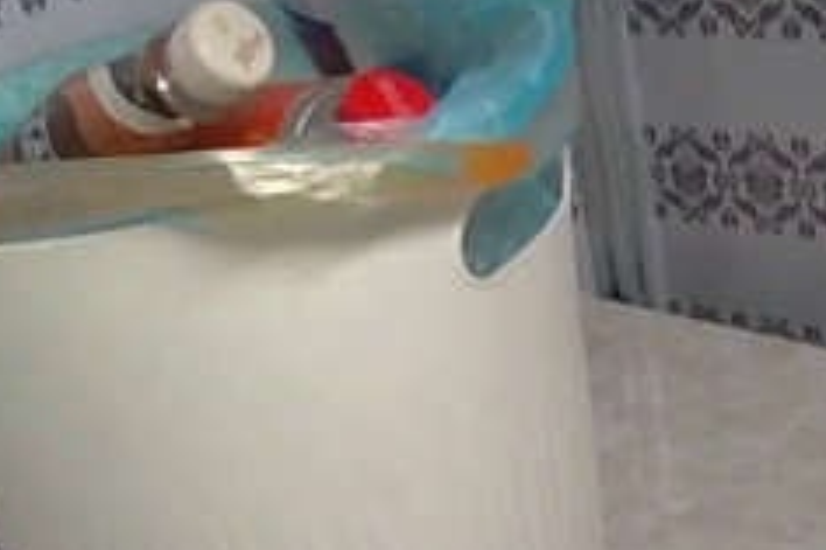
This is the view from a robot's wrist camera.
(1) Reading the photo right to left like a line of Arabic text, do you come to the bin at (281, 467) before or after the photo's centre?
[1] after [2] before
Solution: [1]
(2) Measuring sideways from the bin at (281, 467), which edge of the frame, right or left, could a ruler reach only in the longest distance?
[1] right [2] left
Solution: [1]
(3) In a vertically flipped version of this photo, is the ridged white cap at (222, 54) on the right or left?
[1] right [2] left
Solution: [2]
